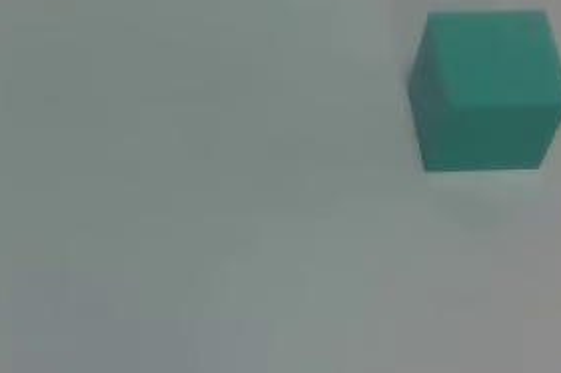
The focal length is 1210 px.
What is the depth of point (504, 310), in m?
0.340
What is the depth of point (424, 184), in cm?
36.5
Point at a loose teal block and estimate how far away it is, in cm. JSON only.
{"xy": [490, 90], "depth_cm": 34.9}
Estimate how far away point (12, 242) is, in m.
0.352
